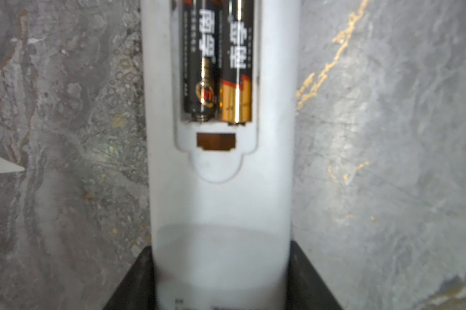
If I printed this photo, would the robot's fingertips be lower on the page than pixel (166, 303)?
No.
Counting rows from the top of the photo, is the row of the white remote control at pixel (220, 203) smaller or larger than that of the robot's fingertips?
The row number is smaller for the white remote control at pixel (220, 203).
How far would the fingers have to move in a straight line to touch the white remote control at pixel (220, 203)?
About 0.033 m from the white remote control at pixel (220, 203).
